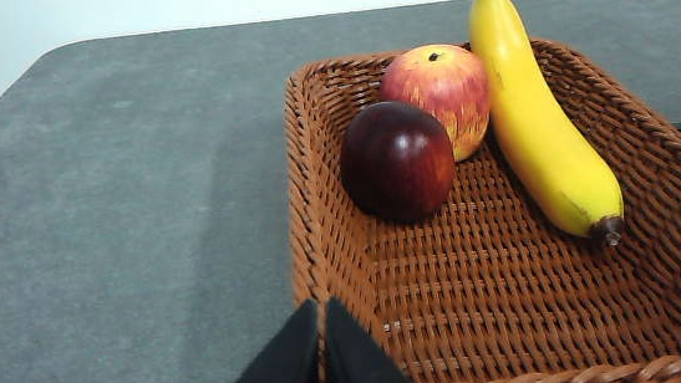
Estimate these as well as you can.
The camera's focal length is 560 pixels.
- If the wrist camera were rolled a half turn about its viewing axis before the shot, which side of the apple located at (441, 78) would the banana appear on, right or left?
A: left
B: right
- A
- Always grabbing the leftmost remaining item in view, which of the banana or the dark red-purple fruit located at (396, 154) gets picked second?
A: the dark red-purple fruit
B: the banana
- B
